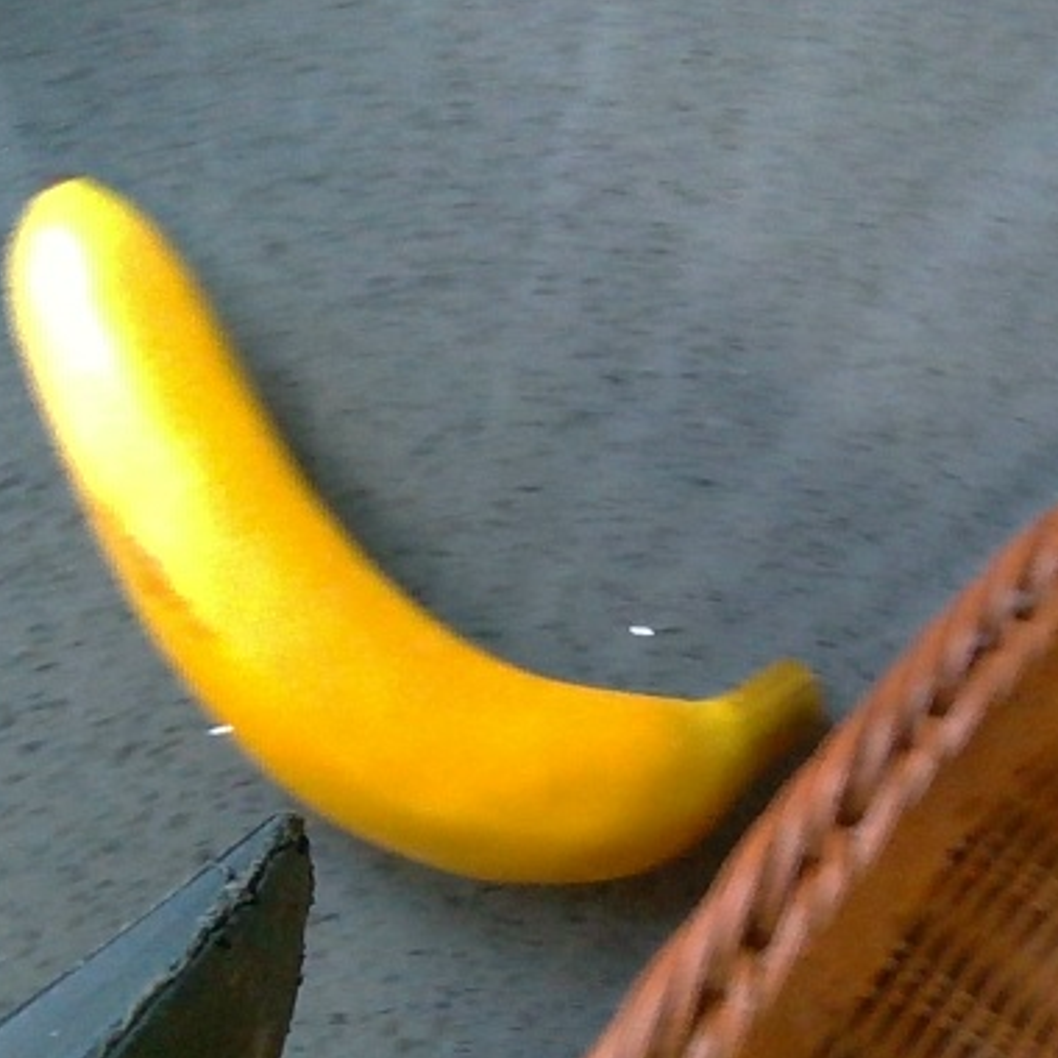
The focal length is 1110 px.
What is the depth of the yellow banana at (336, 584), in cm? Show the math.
Actual span ~ 14.9 cm
Edges: (28, 372), (700, 835)
Span in the image = sqrt((700 - 28)**2 + (835 - 372)**2) = 816 px
Distance = focal length * actual span / span in the image = 1110 * 14.9 / 816 = 20.3 cm
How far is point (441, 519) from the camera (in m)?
0.238
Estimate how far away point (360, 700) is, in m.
0.185
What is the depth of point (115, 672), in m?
0.211
